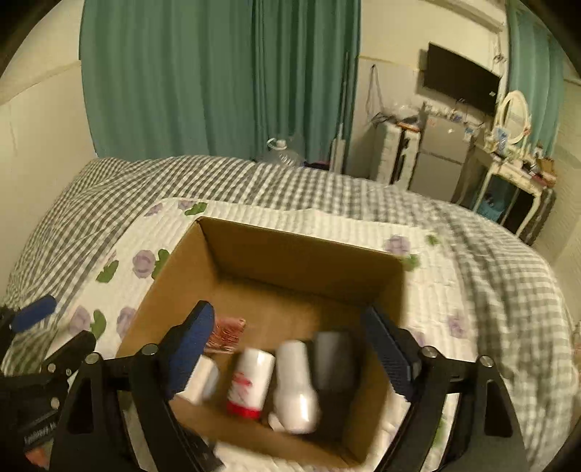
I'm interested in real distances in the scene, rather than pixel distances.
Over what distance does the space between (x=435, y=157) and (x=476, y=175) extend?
1.835 ft

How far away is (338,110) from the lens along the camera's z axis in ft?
5.683

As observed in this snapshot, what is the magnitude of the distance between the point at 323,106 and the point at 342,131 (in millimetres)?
302

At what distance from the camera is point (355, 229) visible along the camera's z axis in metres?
0.357

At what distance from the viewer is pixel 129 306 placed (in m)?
0.251

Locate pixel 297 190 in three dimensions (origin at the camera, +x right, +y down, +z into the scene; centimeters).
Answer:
(1.5, -10.4, 42.7)

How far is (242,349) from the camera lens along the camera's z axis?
0.241 m

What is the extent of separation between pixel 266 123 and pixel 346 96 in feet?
2.640

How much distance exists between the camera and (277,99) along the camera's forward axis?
1.781 metres

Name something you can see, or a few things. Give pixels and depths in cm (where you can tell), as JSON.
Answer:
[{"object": "pink packet", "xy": [227, 334], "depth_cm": 22.8}, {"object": "red band", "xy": [244, 412]}, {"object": "open cardboard box", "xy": [301, 251], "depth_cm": 22.2}, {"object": "white bottle", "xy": [296, 385], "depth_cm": 19.0}]

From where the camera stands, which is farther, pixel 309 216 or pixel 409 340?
pixel 309 216

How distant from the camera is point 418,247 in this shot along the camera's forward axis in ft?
1.053

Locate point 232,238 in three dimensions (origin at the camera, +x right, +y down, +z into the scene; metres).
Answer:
(-0.064, -0.006, 0.240)

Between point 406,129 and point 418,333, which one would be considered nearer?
point 418,333

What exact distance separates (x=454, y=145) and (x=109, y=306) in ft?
6.382

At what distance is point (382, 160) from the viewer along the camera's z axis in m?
1.458

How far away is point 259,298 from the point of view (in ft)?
0.931

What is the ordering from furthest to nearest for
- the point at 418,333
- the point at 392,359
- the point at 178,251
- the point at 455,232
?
the point at 455,232 > the point at 418,333 > the point at 178,251 > the point at 392,359
